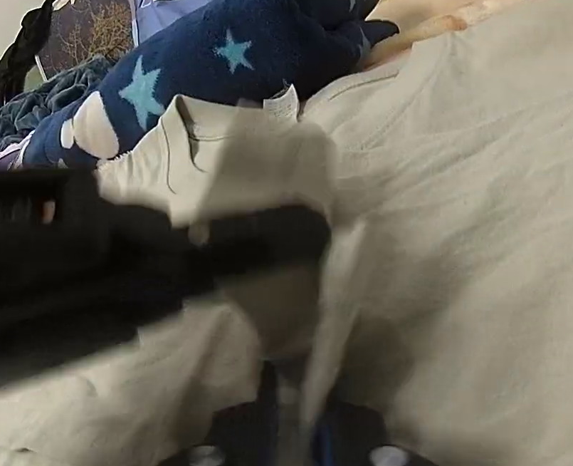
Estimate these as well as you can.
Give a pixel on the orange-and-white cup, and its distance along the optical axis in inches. This photo doesn't show any orange-and-white cup.
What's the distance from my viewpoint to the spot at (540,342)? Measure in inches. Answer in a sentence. I'd say 3.4 inches.
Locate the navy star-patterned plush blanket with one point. (250,52)
